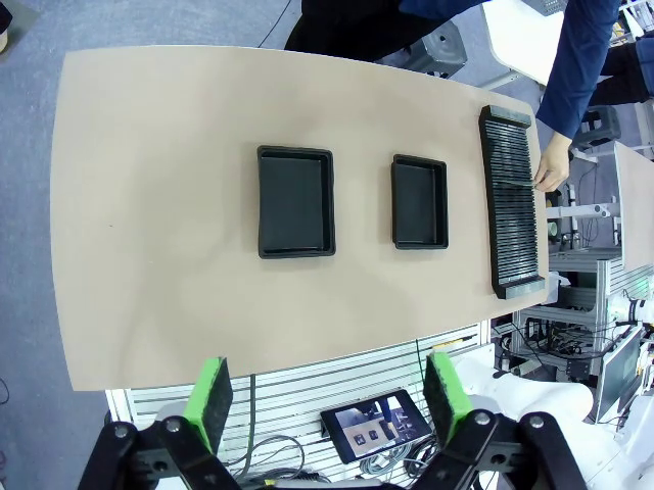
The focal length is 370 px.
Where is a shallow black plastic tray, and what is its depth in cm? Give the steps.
Pixel: (296, 176)
Edges: (260, 202), (333, 201)
Size in pixels = √((333 - 260)² + (202 - 201)²) = 73 px
True size ≈ 12.9 cm
Distance = focal length × true size / size in pixels = 370 × 12.9 / 73 = 65.4 cm
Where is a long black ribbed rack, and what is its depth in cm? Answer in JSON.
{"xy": [503, 128], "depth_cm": 85.0}
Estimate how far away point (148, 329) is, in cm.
55.3
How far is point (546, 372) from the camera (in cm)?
226.4
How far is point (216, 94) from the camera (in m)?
0.588
